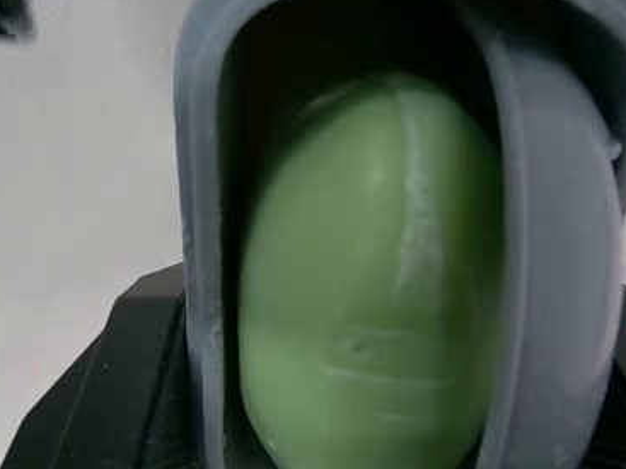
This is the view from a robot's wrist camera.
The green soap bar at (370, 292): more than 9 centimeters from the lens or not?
No.
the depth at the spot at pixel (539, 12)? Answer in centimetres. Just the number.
6.1
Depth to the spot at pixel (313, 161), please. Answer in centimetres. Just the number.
5.7
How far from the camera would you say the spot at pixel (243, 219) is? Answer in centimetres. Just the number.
6.4
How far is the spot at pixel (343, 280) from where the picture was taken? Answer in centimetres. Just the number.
5.5
